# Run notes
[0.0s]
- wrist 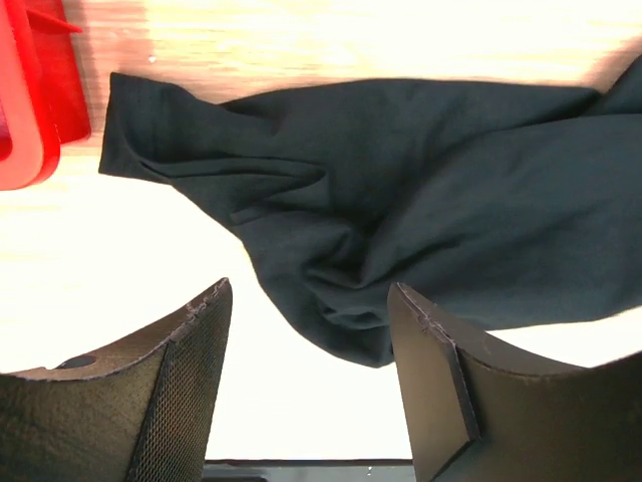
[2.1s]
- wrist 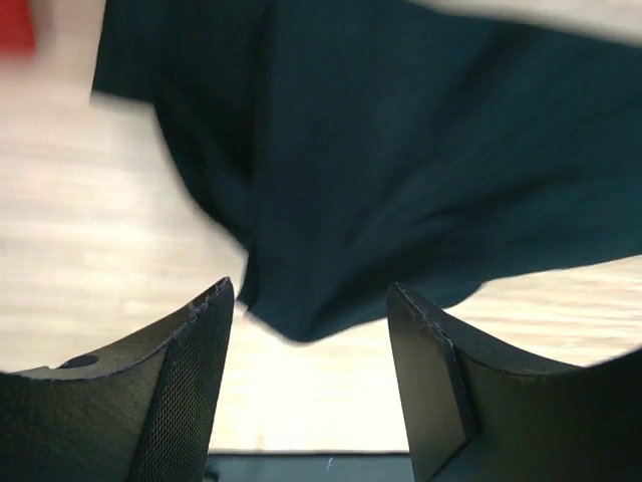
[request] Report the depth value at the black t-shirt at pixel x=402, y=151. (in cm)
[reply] 22.1 cm.
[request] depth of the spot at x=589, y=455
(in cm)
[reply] 4.9 cm.
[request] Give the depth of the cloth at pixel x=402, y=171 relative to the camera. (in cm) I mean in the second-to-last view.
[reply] 24.5 cm.
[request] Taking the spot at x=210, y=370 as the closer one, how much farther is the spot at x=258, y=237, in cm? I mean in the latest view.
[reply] 10.1 cm.
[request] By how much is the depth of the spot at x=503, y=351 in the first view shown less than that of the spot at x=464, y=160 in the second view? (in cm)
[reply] 14.0 cm.
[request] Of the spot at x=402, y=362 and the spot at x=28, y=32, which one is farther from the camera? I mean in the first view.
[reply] The spot at x=28, y=32.
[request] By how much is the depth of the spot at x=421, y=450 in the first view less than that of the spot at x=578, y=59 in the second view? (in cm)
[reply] 10.1 cm.
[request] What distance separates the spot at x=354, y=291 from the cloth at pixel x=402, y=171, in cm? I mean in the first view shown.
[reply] 8.1 cm.
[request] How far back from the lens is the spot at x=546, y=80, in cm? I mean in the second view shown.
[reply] 21.0 cm.
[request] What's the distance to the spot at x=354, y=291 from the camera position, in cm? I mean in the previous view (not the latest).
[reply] 25.1 cm.
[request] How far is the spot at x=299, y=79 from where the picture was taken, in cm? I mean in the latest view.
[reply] 20.3 cm.
